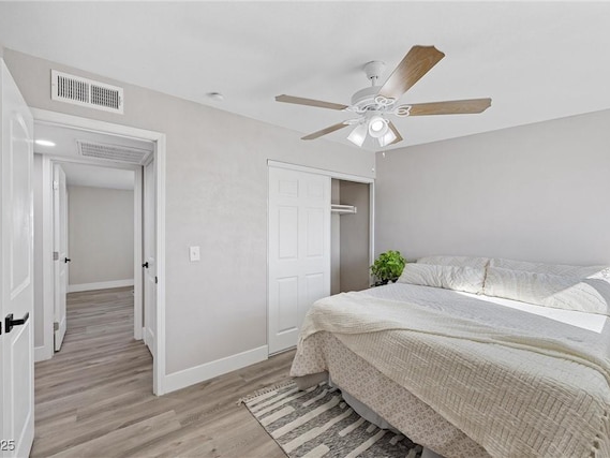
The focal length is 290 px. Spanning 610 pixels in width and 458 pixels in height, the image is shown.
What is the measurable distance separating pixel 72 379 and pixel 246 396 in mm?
1620

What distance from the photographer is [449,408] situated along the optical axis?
1.47 meters

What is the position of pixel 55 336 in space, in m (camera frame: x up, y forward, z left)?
(-1.16, 3.04, 2.70)

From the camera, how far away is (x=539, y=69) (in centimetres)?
199

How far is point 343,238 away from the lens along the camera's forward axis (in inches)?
194

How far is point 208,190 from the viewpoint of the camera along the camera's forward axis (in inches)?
103

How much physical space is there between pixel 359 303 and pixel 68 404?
7.89ft

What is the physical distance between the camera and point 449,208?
362 centimetres

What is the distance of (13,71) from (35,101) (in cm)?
19

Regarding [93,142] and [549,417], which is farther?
[93,142]

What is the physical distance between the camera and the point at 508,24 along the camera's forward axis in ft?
5.05

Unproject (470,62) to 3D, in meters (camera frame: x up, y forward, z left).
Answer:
(1.08, 1.90, -1.06)

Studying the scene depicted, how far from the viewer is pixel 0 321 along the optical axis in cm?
118

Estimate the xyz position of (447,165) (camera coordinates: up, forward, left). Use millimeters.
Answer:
(782, 3626, -1758)

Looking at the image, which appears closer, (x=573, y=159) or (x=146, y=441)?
(x=146, y=441)

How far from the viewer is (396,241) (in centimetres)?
410

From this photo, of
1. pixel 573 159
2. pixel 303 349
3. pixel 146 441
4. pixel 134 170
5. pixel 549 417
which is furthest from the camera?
pixel 134 170

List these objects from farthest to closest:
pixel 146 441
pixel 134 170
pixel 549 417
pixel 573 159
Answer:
pixel 134 170 → pixel 573 159 → pixel 146 441 → pixel 549 417

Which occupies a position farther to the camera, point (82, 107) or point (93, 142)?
point (93, 142)

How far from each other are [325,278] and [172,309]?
77.1 inches

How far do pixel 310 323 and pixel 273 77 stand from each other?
1895 mm

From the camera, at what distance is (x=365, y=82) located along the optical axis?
7.09ft

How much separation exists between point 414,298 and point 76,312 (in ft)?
16.4
